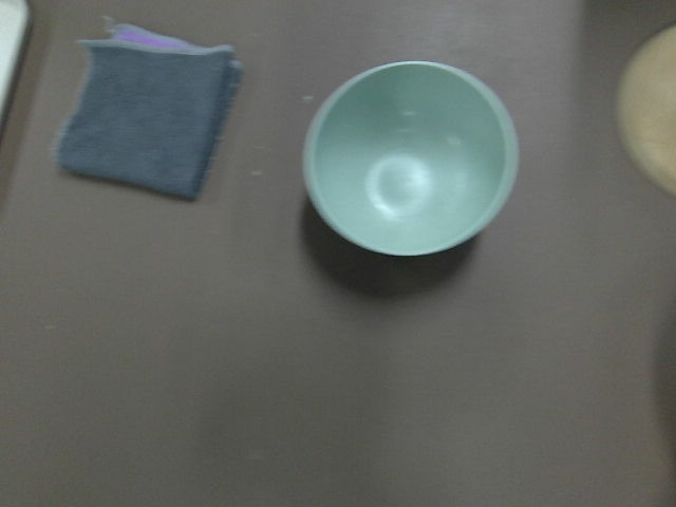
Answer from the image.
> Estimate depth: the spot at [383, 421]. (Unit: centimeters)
34.2 centimeters
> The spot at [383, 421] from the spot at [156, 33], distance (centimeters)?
36.4 centimeters
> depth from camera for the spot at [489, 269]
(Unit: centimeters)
35.5 centimeters
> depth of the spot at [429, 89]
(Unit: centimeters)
35.1 centimeters
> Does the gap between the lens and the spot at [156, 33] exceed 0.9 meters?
No
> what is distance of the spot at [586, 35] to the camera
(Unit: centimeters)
38.0 centimeters
